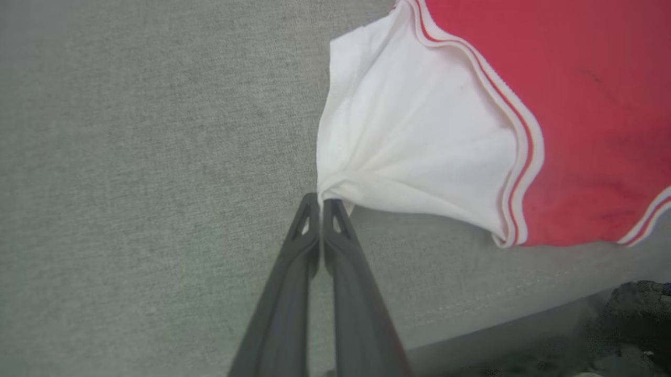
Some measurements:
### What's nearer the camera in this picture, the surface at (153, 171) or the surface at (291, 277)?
the surface at (291, 277)

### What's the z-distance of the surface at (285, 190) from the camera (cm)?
roughly 13.0 cm

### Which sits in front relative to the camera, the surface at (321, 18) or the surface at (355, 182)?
the surface at (355, 182)

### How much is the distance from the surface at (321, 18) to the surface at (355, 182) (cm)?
roughly 10.7 cm

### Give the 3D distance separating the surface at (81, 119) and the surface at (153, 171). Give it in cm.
roughly 5.7 cm

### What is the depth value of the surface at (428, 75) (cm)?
roughly 13.7 cm

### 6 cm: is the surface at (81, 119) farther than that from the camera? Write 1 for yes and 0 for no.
1

